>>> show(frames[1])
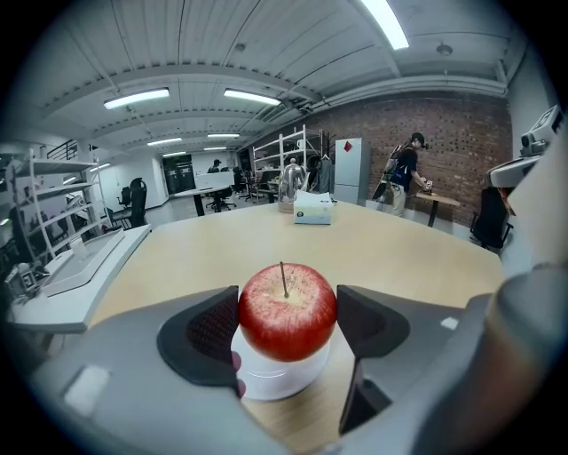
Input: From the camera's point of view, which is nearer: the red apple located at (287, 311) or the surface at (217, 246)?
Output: Looks like the red apple located at (287, 311).
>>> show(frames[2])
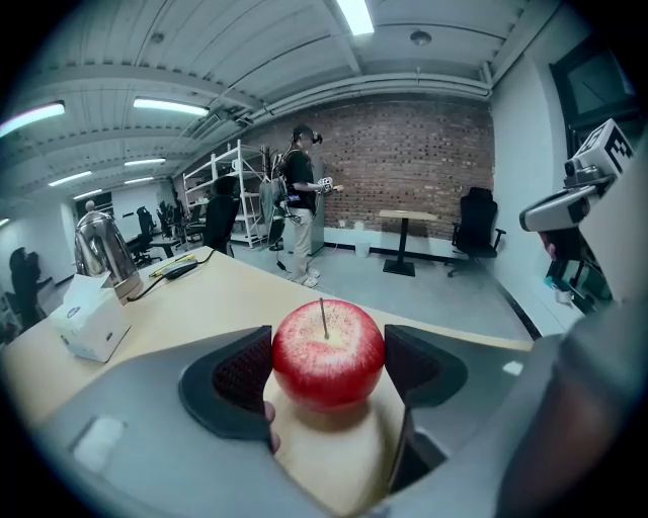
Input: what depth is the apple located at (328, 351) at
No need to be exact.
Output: About 7 cm from the camera.
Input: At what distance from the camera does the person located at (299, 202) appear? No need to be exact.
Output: 127 cm from the camera.
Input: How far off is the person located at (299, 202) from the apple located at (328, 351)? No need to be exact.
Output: Around 132 cm.
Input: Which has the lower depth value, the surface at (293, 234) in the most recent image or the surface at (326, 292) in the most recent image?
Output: The surface at (326, 292) in the most recent image is closer to the camera.
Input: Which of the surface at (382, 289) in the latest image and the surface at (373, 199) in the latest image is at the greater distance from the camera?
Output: Looks like the surface at (373, 199) in the latest image.
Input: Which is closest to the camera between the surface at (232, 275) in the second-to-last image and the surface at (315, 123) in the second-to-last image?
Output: I'd say the surface at (232, 275) in the second-to-last image.
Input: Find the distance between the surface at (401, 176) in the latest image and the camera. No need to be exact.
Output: 194 cm from the camera.
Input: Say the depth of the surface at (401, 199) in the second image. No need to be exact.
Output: The depth is 206 cm.
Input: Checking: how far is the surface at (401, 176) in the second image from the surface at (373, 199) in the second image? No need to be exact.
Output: Close to 55 cm.
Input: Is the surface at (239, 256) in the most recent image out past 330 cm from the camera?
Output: No
